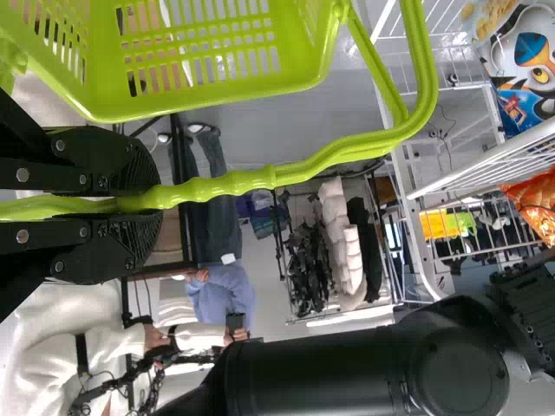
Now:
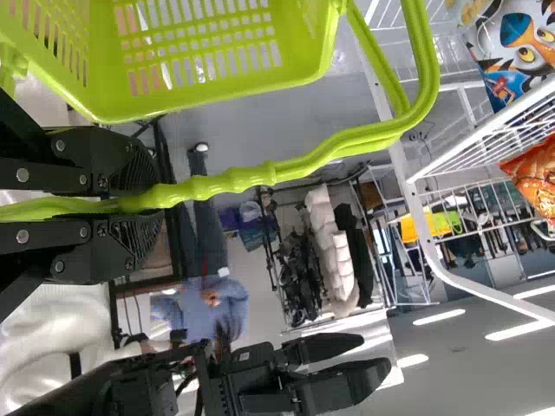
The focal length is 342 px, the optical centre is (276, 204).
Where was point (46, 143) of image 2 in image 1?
on the gripper
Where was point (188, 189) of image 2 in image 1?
moved
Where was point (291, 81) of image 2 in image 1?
moved
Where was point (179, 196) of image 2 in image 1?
moved
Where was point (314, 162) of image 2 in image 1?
moved
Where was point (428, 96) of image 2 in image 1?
moved
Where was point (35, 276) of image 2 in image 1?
on the gripper
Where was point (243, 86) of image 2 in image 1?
moved
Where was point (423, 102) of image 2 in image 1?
moved
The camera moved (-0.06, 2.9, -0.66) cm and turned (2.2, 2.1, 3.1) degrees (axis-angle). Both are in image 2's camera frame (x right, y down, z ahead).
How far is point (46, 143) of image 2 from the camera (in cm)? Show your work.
In image 1: it moves with the camera, so can't triangulate
Estimated depth ≈ 13.3 cm
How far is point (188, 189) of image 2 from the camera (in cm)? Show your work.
In image 1: it moved, so can't triangulate
Estimated depth ≈ 16.4 cm
